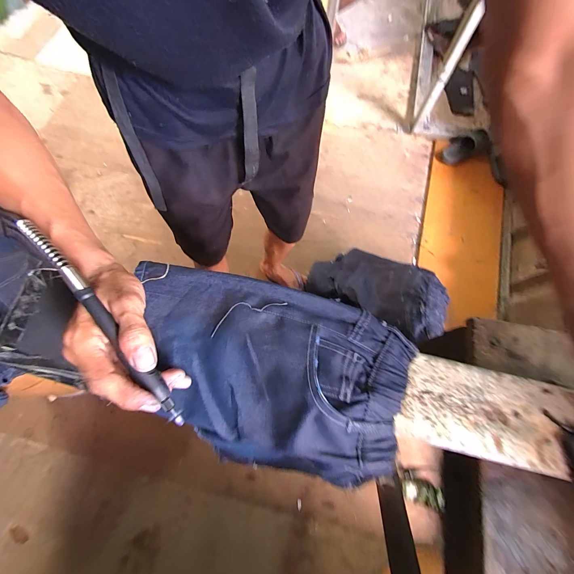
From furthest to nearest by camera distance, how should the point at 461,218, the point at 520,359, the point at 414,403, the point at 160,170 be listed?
the point at 461,218 → the point at 160,170 → the point at 520,359 → the point at 414,403

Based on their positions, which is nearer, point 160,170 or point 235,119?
point 235,119

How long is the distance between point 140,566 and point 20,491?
0.524m

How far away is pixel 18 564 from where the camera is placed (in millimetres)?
1191

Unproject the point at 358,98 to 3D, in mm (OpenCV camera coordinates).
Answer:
(461, -1211, 1812)

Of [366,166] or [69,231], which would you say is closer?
[69,231]

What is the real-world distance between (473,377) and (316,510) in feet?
3.350

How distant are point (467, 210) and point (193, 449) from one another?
1713 millimetres

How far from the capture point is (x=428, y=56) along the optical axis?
1904 mm

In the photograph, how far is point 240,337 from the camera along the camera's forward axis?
0.305 meters

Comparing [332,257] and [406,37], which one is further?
[406,37]

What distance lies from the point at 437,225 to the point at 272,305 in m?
1.399

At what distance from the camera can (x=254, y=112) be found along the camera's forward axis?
0.406 m

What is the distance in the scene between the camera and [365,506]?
1.048 m

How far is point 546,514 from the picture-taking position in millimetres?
307

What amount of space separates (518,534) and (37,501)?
1.470 meters

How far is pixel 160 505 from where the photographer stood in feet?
3.392

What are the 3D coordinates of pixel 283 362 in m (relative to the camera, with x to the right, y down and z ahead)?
(-0.004, 0.079, 0.295)

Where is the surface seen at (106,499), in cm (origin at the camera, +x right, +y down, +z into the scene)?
(-66.5, 78.1, 104.0)

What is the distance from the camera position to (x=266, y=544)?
0.973 meters

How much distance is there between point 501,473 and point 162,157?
2.070 feet

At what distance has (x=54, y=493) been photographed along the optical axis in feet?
3.453

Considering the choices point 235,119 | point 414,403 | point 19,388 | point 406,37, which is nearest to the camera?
point 414,403
